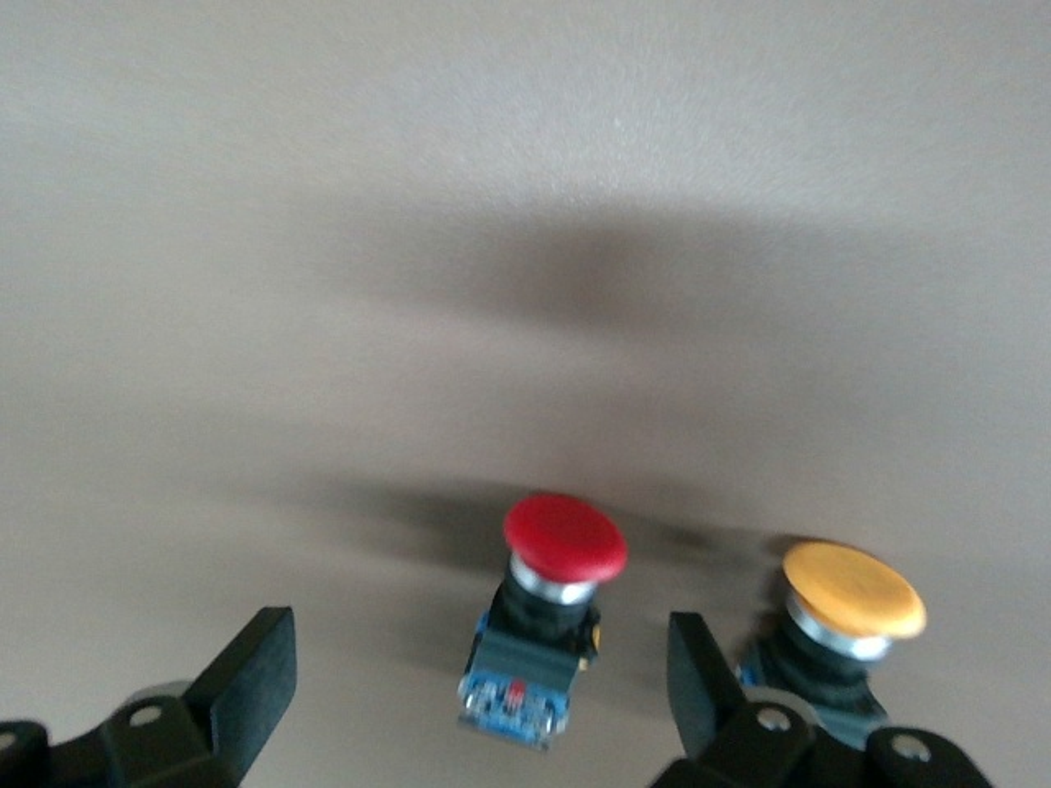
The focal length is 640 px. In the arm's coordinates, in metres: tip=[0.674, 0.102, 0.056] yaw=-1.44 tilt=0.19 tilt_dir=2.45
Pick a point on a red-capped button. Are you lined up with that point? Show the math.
Red-capped button: pixel (560, 534)
Where the gripper would land: (507, 568)
Error right in the picture ≈ 0.017 m
Error up in the picture ≈ 0.011 m
Picture right, in the arm's axes = (cos(yaw), sin(yaw)) = (cos(-1.44), sin(-1.44)) = (0.130, -0.991)
Picture up, in the arm's axes = (-sin(yaw), cos(yaw)) = (0.991, 0.130)
Move = error right · picture right + error up · picture up = 0.017 · (0.130, -0.991) + 0.011 · (0.991, 0.130) = (0.013, -0.015) m
New position = tip + move = (0.674, 0.102) + (0.013, -0.015) = (0.687, 0.087) m
Length of the move = √(0.013² + (-0.015)²) = 0.01985 m
Lined up (within 0.02 m)? 0.01985 < 0.02, so yes
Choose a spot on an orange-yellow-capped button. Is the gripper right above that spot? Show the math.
Orange-yellow-capped button: pixel (848, 590)
Where the gripper would land: (507, 568)
Error right in the picture ≈ 0.100 m
Error up in the picture ≈ -0.003 m
Picture right, in the arm's axes = (cos(yaw), sin(yaw)) = (cos(-1.44), sin(-1.44)) = (0.130, -0.991)
Picture up, in the arm's axes = (-sin(yaw), cos(yaw)) = (0.991, 0.130)
Move = error right · picture right + error up · picture up = 0.100 · (0.130, -0.991) + (-0.003) · (0.991, 0.130) = (0.010, -0.099) m
New position = tip + move = (0.674, 0.102) + (0.010, -0.099) = (0.684, 0.003) m
Length of the move = √(0.010² + (-0.099)²) = 0.100 m
Lined up (within 0.02 m)? 0.100 ≥ 0.02, so no
